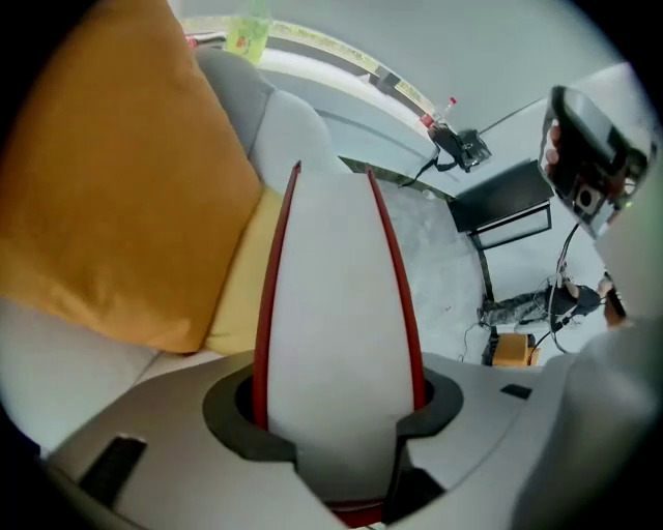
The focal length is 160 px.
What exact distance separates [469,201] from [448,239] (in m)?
0.520

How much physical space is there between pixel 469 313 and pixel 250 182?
193.9cm

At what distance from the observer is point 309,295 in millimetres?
71

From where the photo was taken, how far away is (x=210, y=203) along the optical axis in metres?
0.180

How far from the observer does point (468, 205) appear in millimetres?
1231

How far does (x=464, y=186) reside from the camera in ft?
3.652

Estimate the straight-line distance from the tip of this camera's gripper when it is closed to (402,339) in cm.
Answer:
6.1

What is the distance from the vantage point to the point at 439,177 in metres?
0.941

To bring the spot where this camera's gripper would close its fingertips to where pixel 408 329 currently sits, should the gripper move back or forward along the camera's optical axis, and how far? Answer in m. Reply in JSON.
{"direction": "back", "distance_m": 0.050}

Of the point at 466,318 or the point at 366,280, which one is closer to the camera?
the point at 366,280

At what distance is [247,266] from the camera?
293 millimetres

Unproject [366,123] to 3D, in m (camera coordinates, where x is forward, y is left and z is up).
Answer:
(0.488, -0.128, 0.560)

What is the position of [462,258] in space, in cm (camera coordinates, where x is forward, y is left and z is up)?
(132.2, -130.9, 5.8)

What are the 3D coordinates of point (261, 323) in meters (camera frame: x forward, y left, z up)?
(0.063, 0.032, -0.026)

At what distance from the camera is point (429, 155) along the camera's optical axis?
27.50 inches

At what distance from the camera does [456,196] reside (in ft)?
4.249

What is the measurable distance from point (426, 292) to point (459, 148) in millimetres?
972

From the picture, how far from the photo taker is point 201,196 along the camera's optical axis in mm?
158

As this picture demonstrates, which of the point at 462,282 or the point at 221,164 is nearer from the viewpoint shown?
the point at 221,164

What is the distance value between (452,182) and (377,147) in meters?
0.877

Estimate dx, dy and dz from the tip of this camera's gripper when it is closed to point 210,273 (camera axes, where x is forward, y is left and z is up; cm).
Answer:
(11.1, 21.4, 3.7)

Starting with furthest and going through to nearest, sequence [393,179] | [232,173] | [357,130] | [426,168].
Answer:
1. [393,179]
2. [426,168]
3. [357,130]
4. [232,173]

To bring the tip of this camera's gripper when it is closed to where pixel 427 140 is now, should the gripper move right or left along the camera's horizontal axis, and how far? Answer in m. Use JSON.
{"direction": "right", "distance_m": 0.455}

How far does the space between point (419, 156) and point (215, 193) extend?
0.975m

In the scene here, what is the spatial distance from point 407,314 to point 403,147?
35.37 inches

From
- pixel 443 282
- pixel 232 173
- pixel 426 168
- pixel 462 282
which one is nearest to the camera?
pixel 232 173

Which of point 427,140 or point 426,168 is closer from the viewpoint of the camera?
point 427,140
